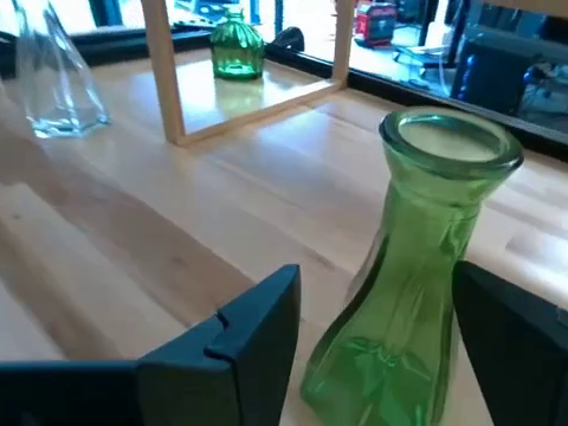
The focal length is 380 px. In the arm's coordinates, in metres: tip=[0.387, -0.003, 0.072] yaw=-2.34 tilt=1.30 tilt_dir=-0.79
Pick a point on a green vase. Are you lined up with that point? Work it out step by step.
Green vase: pixel (412, 284)
Spot straight below the gripper: (379, 278)
Offset right in the image ≈ 0.009 m
Offset up in the image ≈ -0.002 m
Image right, in the arm's axes = (cos(yaw), sin(yaw)) = (cos(-2.34), sin(-2.34)) = (-0.696, -0.718)
Image up, in the arm's axes = (-sin(yaw), cos(yaw)) = (0.718, -0.696)
Move = offset right × image right + offset up × image up = 0.009 × (-0.696, -0.718) + (-0.002) × (0.718, -0.696) = (-0.008, -0.005) m
Goal = tip + move = (0.387, -0.003) + (-0.008, -0.005) = (0.379, -0.008) m
Length of the move = √((-0.008)² + (-0.005)²) = 0.009 m
Lined up (within 0.02 m)? 0.009 < 0.02, so yes
